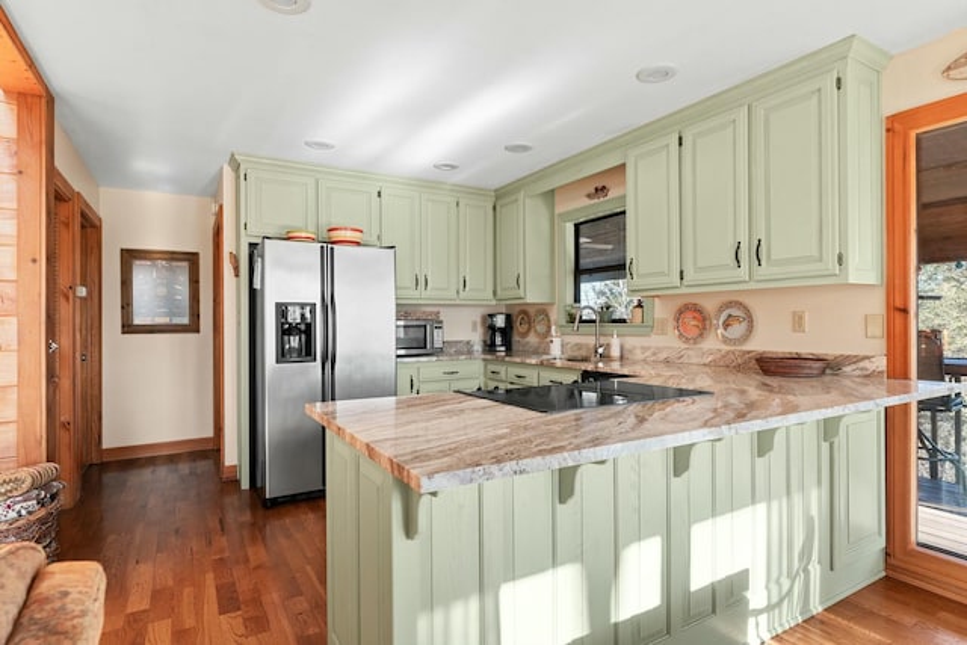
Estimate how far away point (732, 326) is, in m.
3.094
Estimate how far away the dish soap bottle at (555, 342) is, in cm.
438.7
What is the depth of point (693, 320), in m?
3.350
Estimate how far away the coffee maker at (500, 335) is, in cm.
497.7
